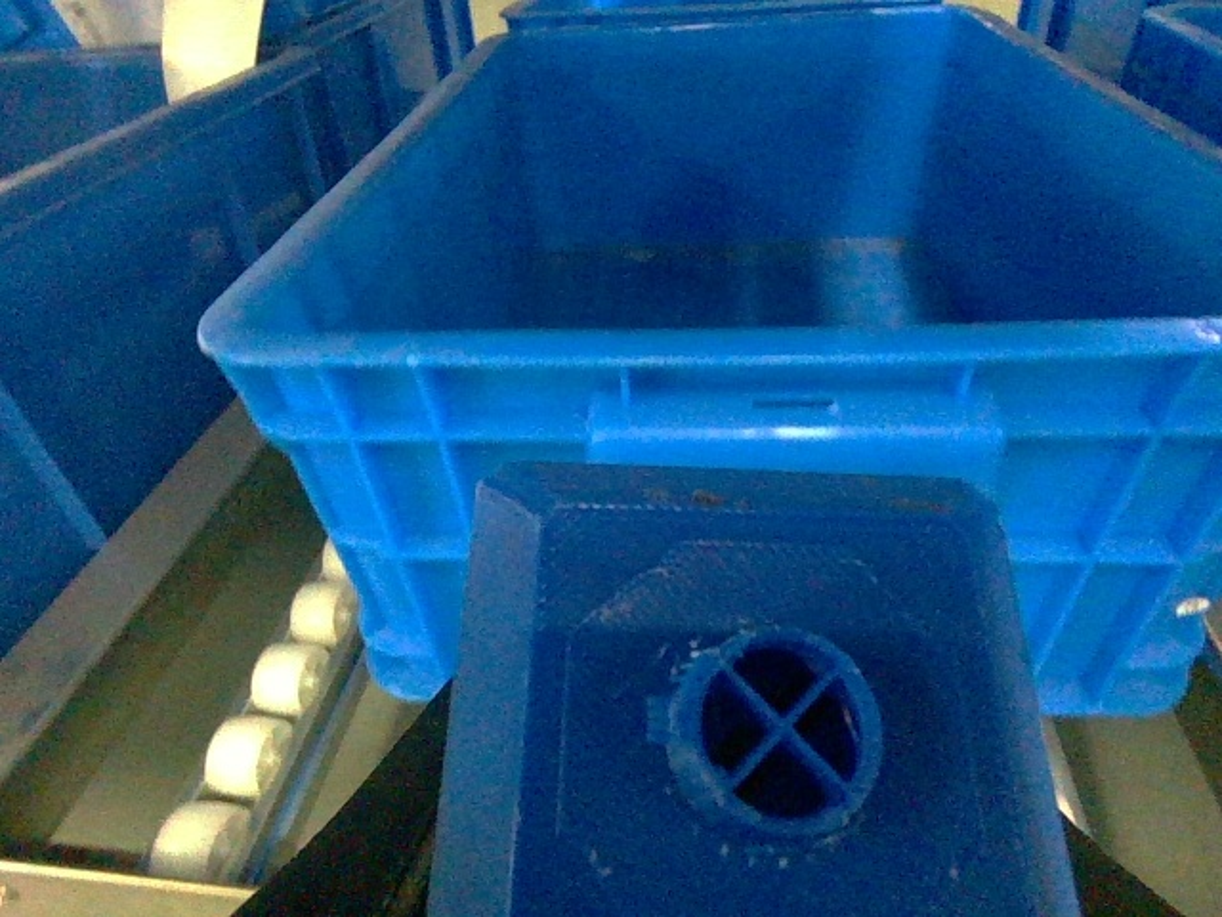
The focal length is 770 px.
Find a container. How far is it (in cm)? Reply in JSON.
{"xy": [745, 692], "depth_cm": 5.9}
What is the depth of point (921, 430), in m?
0.182
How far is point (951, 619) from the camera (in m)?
0.062
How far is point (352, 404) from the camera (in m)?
0.205
